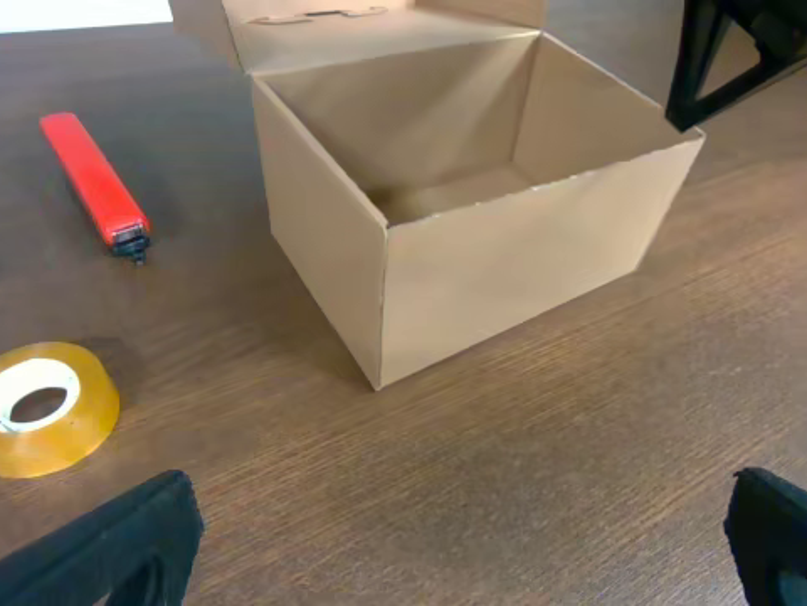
Prompt: Is the yellow tape roll at pixel column 22, row 448 right of the gripper or left of it? Use a full sentence.
Response: Horizontally, the yellow tape roll at pixel column 22, row 448 is offset from the gripper to the left.

Prompt: distance left right from fingers to the box at pixel column 474, row 167? Use a full sentence.
Response: Lining my fingers up with the box at pixel column 474, row 167 takes a sideways move of 3 millimeters to the right.

Prompt: The yellow tape roll at pixel column 22, row 448 is how far from the camera? Use a full sentence.
Response: The distance between the camera and the yellow tape roll at pixel column 22, row 448 comes out to 208 millimeters.

Prompt: how far ahead along the gripper direction is the box at pixel column 474, row 167
Use a full sentence.
Response: The forward distance from the fingertips along the approach axis to the box at pixel column 474, row 167 is 324 millimeters.

